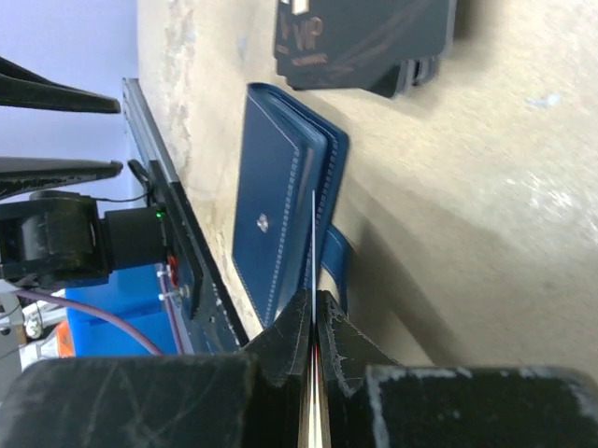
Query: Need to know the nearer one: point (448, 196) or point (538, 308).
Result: point (538, 308)
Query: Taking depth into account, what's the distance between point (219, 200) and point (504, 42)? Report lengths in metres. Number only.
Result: 0.248
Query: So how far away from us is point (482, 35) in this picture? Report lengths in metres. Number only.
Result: 0.102
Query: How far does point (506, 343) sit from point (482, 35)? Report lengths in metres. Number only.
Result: 0.083
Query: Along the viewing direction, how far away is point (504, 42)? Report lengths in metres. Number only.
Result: 0.097
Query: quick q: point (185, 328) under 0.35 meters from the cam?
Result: no
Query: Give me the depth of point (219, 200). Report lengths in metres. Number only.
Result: 0.317
